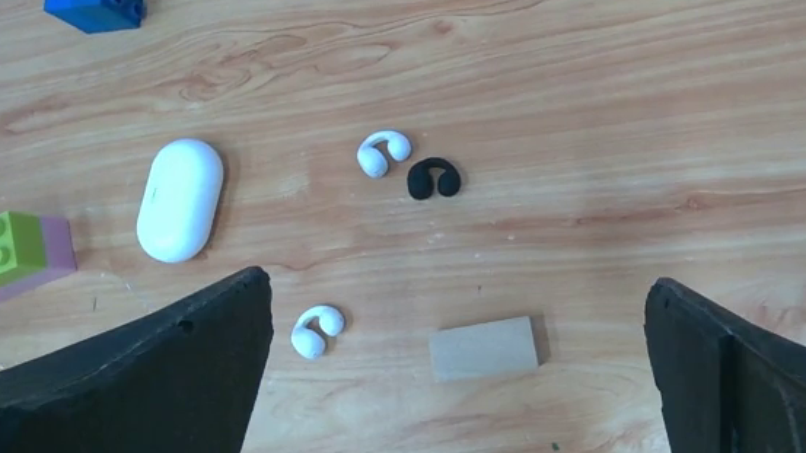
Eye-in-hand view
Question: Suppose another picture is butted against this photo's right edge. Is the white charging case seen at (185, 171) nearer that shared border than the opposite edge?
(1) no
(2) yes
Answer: 1

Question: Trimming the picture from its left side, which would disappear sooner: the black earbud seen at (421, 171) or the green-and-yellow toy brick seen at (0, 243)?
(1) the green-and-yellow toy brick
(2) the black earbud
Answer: 1

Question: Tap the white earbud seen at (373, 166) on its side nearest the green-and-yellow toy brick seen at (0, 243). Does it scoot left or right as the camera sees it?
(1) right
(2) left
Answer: 1

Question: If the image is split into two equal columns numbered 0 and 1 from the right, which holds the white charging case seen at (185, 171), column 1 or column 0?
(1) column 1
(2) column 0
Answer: 1

